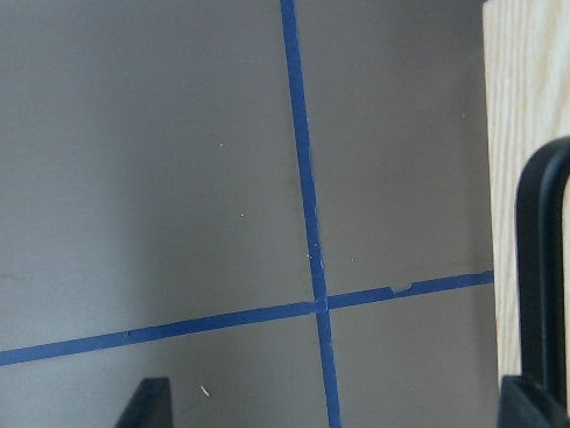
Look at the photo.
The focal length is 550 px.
**Lateral offset, tool tip to the handle at (548,273) (metres)? Use signs: + is left.**
-0.069

**In the gripper's frame of reference, is the handle at (548,273) up or down from the jaws' axis, and how much (metres)? Count down as positive.**
-0.030

**distance camera the handle at (548,273)
Answer in metres.**
0.174

